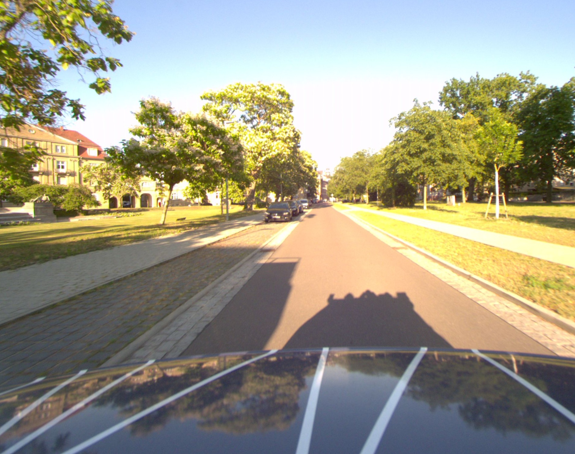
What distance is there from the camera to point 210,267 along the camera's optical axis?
792cm

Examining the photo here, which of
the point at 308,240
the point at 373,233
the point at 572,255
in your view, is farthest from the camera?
the point at 373,233

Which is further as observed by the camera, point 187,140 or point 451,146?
point 451,146

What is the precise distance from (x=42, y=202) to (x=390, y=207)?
5619 centimetres

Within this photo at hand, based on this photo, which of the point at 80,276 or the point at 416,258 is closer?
the point at 80,276

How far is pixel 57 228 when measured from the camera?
31027 mm

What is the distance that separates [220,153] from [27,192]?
58.1 metres

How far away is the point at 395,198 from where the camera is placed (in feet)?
110

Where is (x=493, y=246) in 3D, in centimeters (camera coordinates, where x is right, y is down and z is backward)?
(610, 58, -783)

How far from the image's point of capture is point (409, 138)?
71.8 ft

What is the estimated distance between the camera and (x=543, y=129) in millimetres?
31936

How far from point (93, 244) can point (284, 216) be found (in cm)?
1093

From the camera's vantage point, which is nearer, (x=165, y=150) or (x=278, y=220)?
(x=165, y=150)

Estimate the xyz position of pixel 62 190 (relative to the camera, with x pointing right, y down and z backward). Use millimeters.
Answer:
(-40432, -6967, -59117)

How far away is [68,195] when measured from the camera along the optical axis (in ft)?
191

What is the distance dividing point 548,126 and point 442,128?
28120mm

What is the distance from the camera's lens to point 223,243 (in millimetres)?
12078

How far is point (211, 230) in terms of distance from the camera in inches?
629

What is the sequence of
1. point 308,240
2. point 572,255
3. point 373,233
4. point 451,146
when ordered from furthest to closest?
point 451,146 → point 373,233 → point 308,240 → point 572,255

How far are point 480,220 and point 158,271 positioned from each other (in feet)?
46.3

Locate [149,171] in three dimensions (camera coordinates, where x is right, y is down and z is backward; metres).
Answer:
(-5.81, -2.47, -13.33)

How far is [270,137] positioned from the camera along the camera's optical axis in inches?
1266

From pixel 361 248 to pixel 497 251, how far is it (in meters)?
3.98
